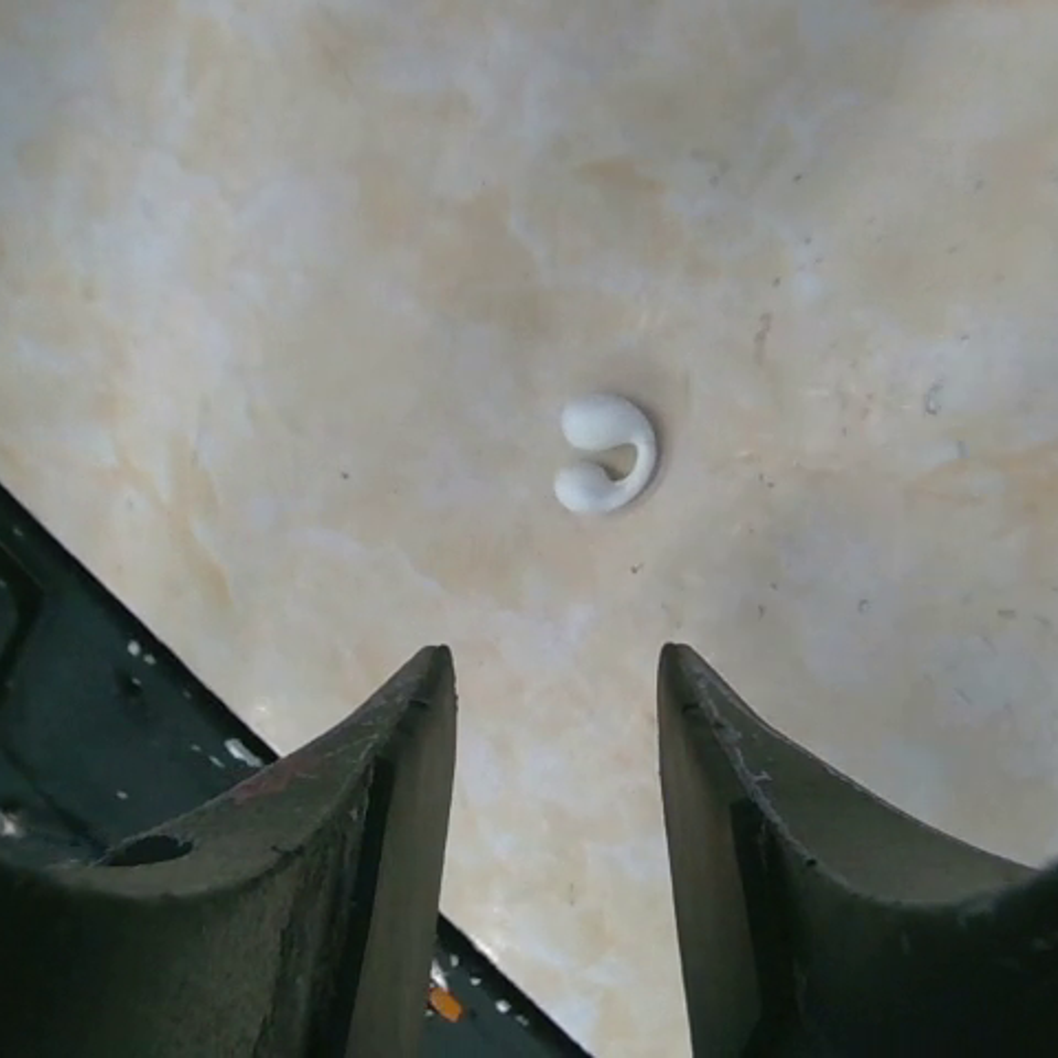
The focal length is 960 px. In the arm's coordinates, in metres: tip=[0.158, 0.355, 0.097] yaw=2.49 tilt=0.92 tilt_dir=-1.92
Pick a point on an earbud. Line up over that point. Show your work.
Earbud: pixel (644, 452)
Where the gripper would land: (685, 622)
Error right in the picture ≈ -0.008 m
Error up in the picture ≈ 0.039 m
Picture right, in the arm's axes = (cos(yaw), sin(yaw)) = (cos(2.49), sin(2.49)) = (-0.795, 0.606)
Picture up, in the arm's axes = (-sin(yaw), cos(yaw)) = (-0.606, -0.795)
Move = error right × picture right + error up × picture up = -0.008 × (-0.795, 0.606) + 0.039 × (-0.606, -0.795) = (-0.017, -0.036) m
Target = tip + move = (0.158, 0.355) + (-0.017, -0.036) = (0.141, 0.319) m
Length of the move = √((-0.017)² + (-0.036)²) = 0.040 m
Already lined up (within 0.02 m)? 0.040 ≥ 0.02, so no
